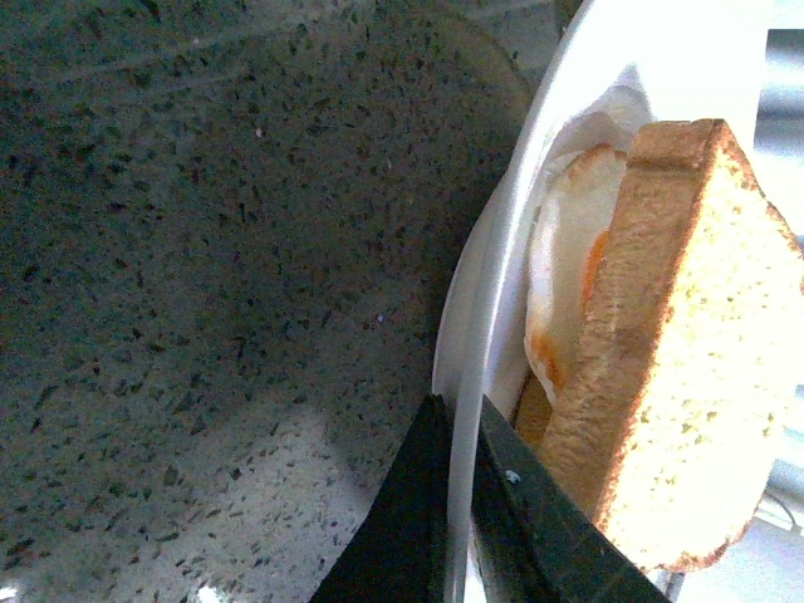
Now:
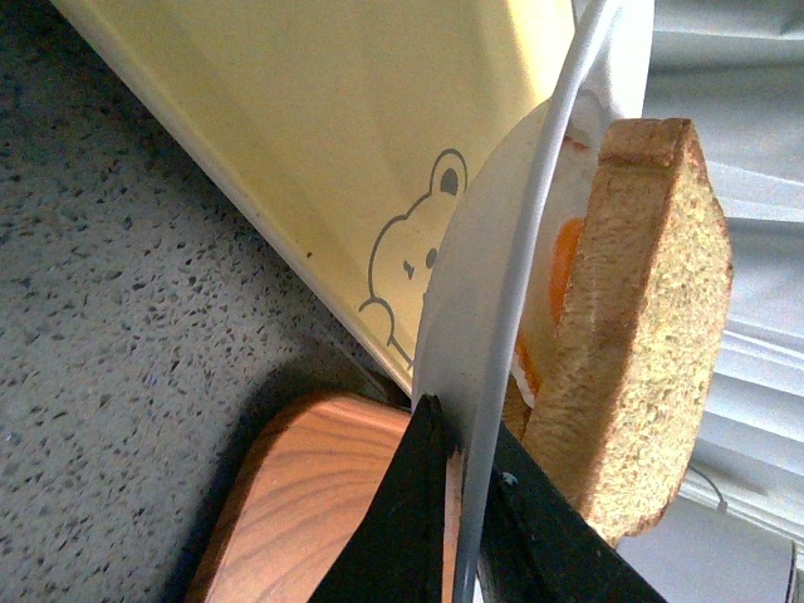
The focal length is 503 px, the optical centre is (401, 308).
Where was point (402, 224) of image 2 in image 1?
hidden
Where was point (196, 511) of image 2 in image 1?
hidden
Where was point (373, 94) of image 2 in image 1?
hidden
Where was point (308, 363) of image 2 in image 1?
hidden
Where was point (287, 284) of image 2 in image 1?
hidden
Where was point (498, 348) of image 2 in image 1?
moved
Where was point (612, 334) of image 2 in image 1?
moved
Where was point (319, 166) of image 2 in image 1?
hidden
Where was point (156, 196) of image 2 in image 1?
hidden
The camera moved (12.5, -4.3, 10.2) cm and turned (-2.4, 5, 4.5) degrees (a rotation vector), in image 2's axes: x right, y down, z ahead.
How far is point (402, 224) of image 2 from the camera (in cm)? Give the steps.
Same point in image 1: hidden, so can't triangulate
Depth by eye ≈ 20.4 cm
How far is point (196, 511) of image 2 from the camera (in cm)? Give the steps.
Same point in image 1: hidden, so can't triangulate
Depth by eye ≈ 14.9 cm
